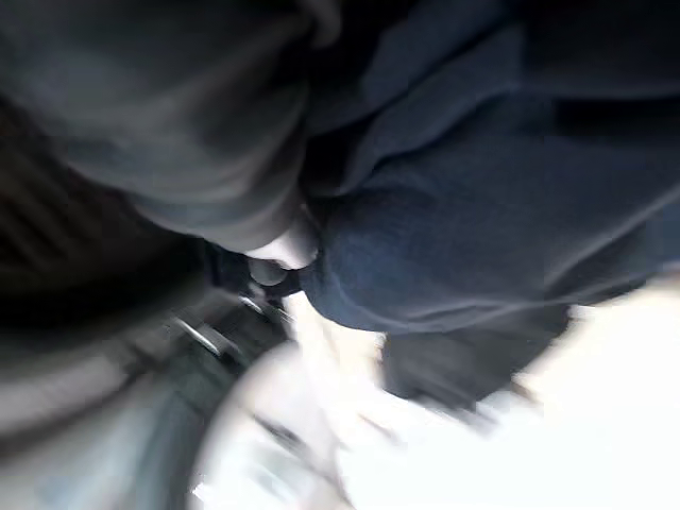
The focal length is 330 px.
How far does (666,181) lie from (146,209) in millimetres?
112

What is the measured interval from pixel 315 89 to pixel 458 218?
46 millimetres

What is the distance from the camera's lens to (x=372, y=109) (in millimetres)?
78

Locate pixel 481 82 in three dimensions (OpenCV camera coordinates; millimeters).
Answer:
(30, -36, 64)

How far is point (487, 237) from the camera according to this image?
0.079 meters

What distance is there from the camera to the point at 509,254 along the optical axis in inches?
3.13

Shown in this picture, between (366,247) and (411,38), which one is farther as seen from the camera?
(366,247)

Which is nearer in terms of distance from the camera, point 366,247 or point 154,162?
point 154,162

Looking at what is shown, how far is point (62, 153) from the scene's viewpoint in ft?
0.223

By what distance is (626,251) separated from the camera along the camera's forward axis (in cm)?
10.0

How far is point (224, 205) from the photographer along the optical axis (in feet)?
0.282

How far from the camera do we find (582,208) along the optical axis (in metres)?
0.067

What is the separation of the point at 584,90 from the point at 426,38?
0.094 ft

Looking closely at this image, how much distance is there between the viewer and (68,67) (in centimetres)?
4.9

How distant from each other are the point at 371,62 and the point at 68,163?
0.220 feet

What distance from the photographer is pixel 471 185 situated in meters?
0.076

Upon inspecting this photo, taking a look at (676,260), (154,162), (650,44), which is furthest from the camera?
(676,260)

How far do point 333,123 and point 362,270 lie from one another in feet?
0.143

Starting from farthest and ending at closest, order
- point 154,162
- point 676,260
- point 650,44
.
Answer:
point 676,260 → point 154,162 → point 650,44

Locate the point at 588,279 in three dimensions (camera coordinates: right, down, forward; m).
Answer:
(0.080, 0.003, 0.102)

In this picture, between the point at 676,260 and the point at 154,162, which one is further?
the point at 676,260

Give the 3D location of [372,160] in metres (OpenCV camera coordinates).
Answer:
(0.013, -0.029, 0.088)

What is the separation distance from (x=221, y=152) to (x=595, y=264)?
112 mm
